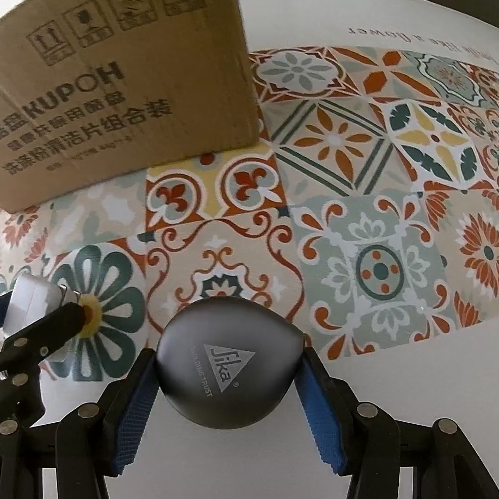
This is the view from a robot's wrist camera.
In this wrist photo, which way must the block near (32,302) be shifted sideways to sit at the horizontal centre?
Right.

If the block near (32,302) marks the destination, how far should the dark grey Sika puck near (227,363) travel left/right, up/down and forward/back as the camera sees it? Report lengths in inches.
4.2in to the left, 0.7in up, 1.3in forward.

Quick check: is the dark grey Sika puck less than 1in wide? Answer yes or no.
No.

